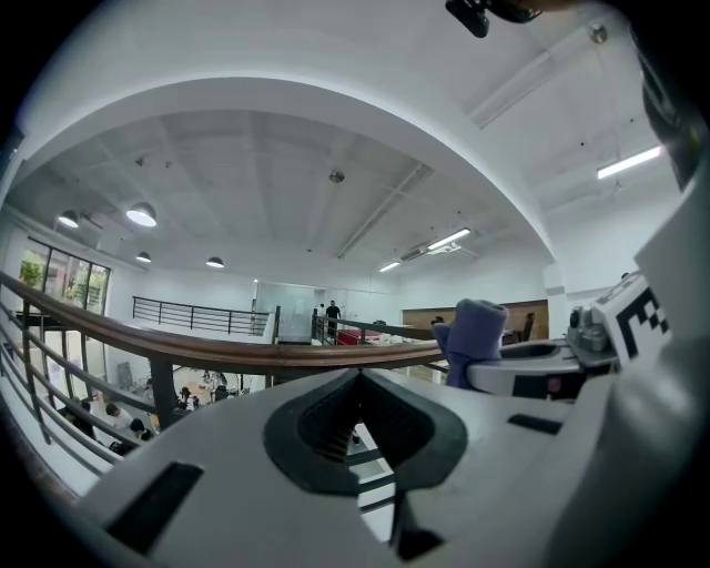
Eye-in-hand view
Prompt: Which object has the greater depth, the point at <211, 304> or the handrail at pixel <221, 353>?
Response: The point at <211, 304>.

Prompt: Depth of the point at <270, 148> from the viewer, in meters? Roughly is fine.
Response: About 2.12 m.

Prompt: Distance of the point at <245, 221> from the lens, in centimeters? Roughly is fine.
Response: About 431 cm.

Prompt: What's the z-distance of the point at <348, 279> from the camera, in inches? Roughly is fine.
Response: About 274 in.

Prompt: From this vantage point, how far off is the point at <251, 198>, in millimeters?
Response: About 3345 mm.

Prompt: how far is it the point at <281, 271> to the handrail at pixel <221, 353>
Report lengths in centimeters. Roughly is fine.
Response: About 638 cm.

